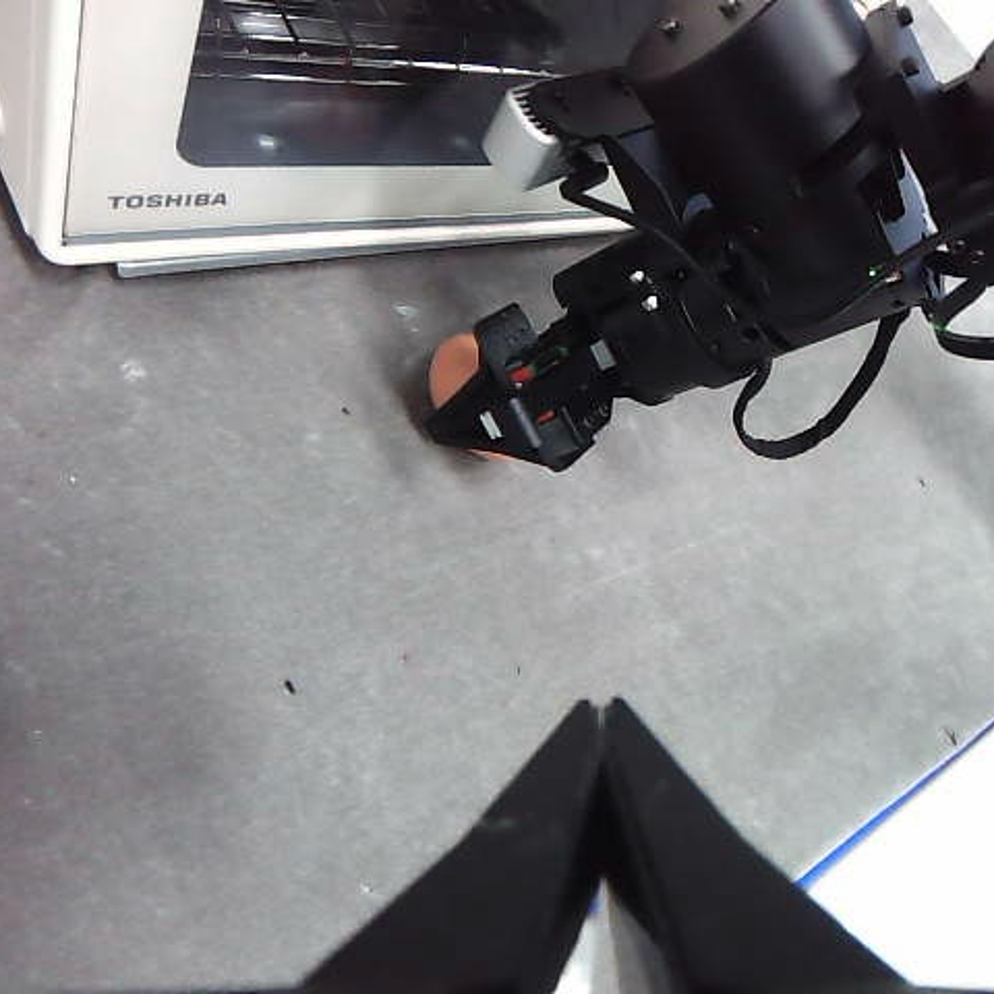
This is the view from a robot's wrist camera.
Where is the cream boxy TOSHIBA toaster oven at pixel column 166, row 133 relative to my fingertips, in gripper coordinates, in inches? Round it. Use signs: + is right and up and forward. -6, 3, 9
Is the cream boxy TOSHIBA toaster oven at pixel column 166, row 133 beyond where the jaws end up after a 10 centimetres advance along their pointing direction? yes
